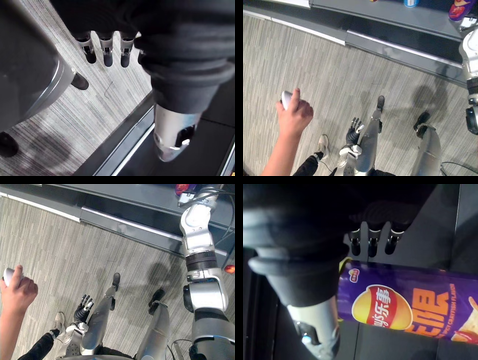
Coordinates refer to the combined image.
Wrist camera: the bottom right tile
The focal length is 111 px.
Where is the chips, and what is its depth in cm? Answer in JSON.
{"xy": [408, 312], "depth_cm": 8.9}
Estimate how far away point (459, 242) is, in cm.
28.1
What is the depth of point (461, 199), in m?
0.291
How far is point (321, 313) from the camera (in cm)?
6.5
